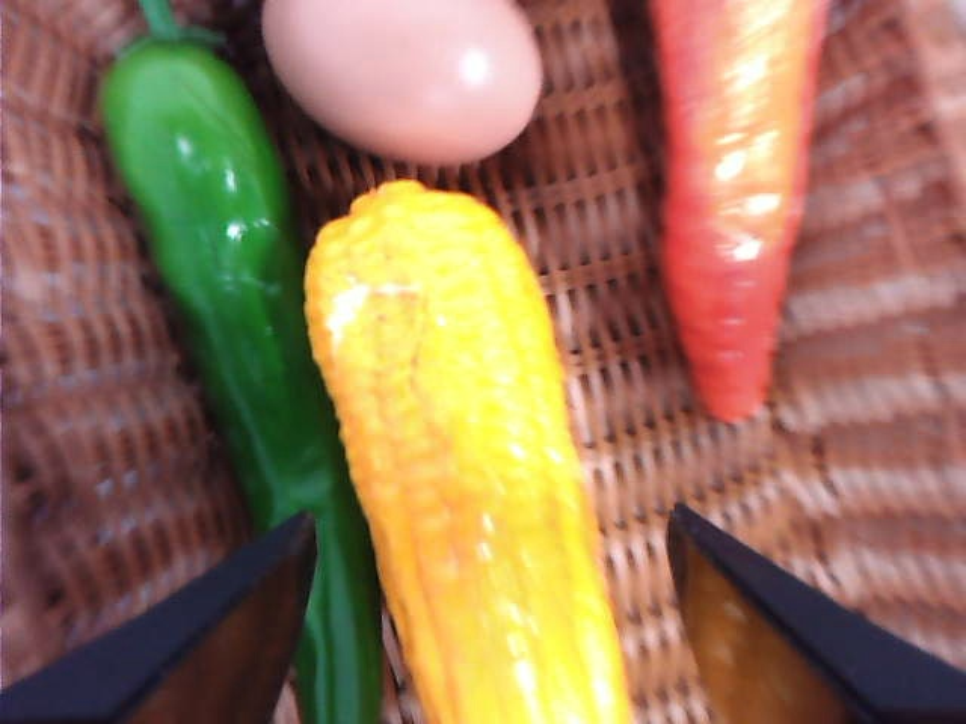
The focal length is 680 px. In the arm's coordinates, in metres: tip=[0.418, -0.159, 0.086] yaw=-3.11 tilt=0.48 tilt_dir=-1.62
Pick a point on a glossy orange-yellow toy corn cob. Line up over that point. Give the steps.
Glossy orange-yellow toy corn cob: pixel (453, 468)
Where the gripper would land: (499, 526)
Error right in the image ≈ -0.009 m
Error up in the image ≈ 0.010 m
Image right, in the arm's axes = (cos(yaw), sin(yaw)) = (cos(-3.11), sin(-3.11)) = (-1.000, -0.032)
Image up, in the arm's axes = (-sin(yaw), cos(yaw)) = (0.032, -1.000)
Move = error right × image right + error up × image up = -0.009 × (-1.000, -0.032) + 0.010 × (0.032, -1.000) = (0.009, -0.010) m
Goal = tip + move = (0.418, -0.159) + (0.009, -0.010) = (0.427, -0.169) m
Length of the move = √(0.009² + (-0.010)²) = 0.013 m
Lined up before moving (within 0.02 m)? 0.013 < 0.02, so yes
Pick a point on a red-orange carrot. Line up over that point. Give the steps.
Red-orange carrot: pixel (732, 196)
Where the gripper would land: (499, 526)
Error right in the image ≈ 0.051 m
Error up in the image ≈ 0.067 m
Image right, in the arm's axes = (cos(yaw), sin(yaw)) = (cos(-3.11), sin(-3.11)) = (-1.000, -0.032)
Image up, in the arm's axes = (-sin(yaw), cos(yaw)) = (0.032, -1.000)
Move = error right × image right + error up × image up = 0.051 × (-1.000, -0.032) + 0.067 × (0.032, -1.000) = (-0.049, -0.069) m
Goal = tip + move = (0.418, -0.159) + (-0.049, -0.069) = (0.369, -0.228) m
Length of the move = √((-0.049)² + (-0.069)²) = 0.085 m
Lined up before moving (within 0.02 m)? 0.085 ≥ 0.02, so no
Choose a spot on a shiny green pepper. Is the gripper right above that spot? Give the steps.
Shiny green pepper: pixel (227, 302)
Where the gripper would land: (499, 526)
Error right in the image ≈ -0.055 m
Error up in the image ≈ 0.045 m
Image right, in the arm's axes = (cos(yaw), sin(yaw)) = (cos(-3.11), sin(-3.11)) = (-1.000, -0.032)
Image up, in the arm's axes = (-sin(yaw), cos(yaw)) = (0.032, -1.000)
Move = error right × image right + error up × image up = -0.055 × (-1.000, -0.032) + 0.045 × (0.032, -1.000) = (0.056, -0.043) m
Goal = tip + move = (0.418, -0.159) + (0.056, -0.043) = (0.474, -0.202) m
Length of the move = √(0.056² + (-0.043)²) = 0.071 m
Lined up (within 0.02 m)? 0.071 ≥ 0.02, so no
